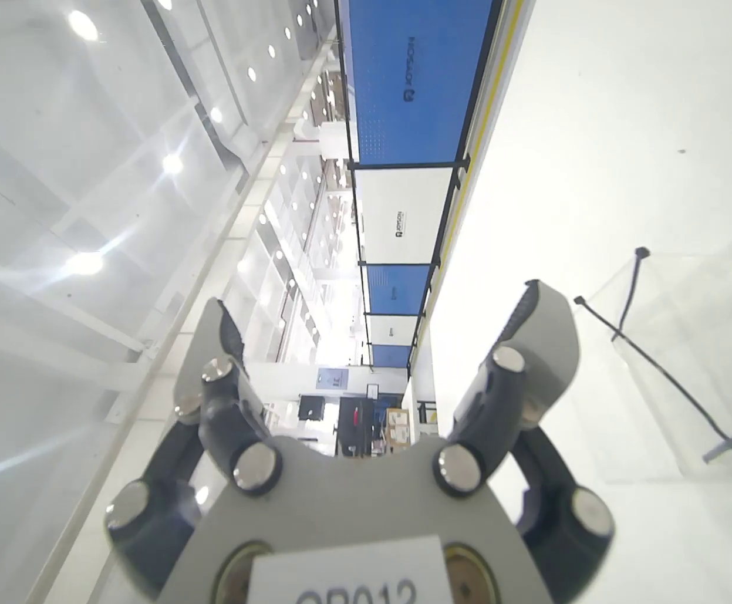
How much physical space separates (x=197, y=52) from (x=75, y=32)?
6.346 feet

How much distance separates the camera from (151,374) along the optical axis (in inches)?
191.07

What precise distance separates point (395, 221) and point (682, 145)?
9.465ft

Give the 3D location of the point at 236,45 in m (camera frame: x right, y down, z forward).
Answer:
(-2.667, -5.327, 5.093)

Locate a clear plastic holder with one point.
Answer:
(673,418)

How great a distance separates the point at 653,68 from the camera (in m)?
0.151

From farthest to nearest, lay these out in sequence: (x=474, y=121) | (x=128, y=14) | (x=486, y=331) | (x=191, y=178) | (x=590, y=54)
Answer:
1. (x=191, y=178)
2. (x=128, y=14)
3. (x=474, y=121)
4. (x=486, y=331)
5. (x=590, y=54)

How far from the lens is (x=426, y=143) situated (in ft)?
7.205

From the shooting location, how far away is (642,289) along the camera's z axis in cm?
16.8

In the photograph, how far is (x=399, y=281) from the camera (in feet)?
12.371

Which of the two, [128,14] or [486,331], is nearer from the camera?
[486,331]

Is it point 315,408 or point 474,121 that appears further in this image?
point 315,408

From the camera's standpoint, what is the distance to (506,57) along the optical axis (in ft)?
4.961

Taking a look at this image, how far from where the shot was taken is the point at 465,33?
160.8 cm

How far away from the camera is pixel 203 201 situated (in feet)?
18.330

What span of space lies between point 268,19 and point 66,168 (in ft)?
17.813

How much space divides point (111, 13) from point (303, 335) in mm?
6610

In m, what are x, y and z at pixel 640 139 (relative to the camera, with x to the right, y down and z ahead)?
(0.179, -0.106, 0.163)
